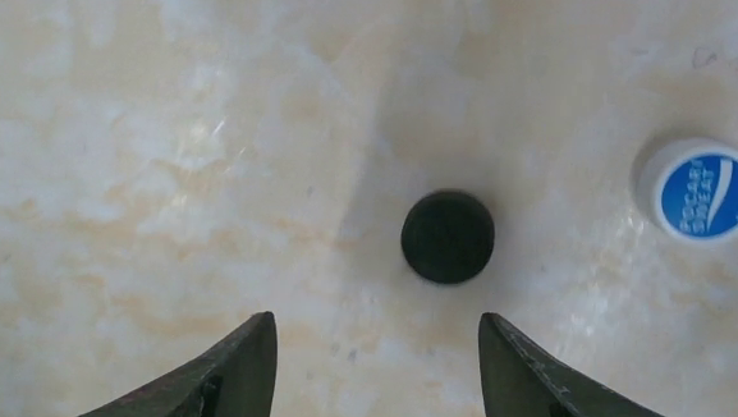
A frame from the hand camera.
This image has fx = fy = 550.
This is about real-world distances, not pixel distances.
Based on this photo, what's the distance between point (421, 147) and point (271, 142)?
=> approx. 0.051 meters
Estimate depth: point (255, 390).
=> approx. 0.119 meters
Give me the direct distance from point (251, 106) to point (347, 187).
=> approx. 0.042 meters
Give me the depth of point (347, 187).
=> approx. 0.188 meters
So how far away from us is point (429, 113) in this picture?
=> approx. 0.177 meters
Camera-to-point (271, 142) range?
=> approx. 0.190 meters
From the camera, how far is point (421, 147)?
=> approx. 0.180 meters
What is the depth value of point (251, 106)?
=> approx. 0.189 meters
